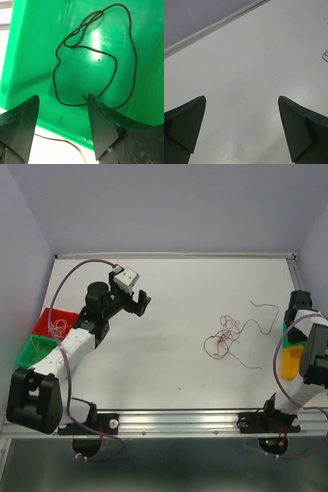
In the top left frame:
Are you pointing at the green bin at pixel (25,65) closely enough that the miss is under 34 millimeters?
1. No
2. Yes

1.

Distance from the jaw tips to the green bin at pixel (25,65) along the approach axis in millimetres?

19 millimeters

